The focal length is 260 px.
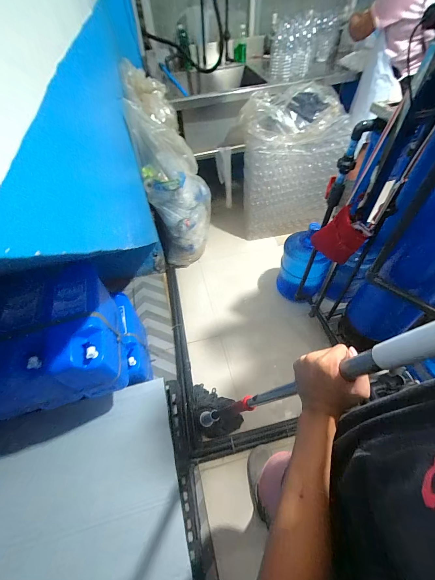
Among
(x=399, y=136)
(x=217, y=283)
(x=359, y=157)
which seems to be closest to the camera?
(x=399, y=136)

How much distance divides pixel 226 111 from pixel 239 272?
0.995m

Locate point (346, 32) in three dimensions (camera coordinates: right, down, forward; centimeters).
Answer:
(85.5, -170.8, 173.7)

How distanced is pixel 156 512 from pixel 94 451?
286 millimetres

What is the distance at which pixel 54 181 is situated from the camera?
129.1 cm

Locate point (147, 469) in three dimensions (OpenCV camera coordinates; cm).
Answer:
(-24.4, 62.6, 91.3)

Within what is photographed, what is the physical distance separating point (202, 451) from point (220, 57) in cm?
228.6

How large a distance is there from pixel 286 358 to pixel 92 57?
1.592m

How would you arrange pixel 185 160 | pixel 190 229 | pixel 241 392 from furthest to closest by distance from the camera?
pixel 190 229, pixel 185 160, pixel 241 392

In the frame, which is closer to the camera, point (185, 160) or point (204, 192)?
point (185, 160)

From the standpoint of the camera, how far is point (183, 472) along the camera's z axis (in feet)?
3.434

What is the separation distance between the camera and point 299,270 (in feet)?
4.683

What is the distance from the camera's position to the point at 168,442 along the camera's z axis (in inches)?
38.55

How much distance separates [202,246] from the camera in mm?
1720

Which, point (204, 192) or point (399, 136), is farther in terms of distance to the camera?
point (204, 192)

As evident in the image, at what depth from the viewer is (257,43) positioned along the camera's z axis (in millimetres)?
1751

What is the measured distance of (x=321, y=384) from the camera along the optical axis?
13.64 inches

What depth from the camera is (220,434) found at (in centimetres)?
112.8

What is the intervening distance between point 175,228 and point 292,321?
866 millimetres

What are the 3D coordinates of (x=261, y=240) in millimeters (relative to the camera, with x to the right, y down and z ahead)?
(321, -364, 1914)

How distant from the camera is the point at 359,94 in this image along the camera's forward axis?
5.152 ft

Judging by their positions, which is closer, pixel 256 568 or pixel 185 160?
pixel 256 568

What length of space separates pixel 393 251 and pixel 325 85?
121.5 cm
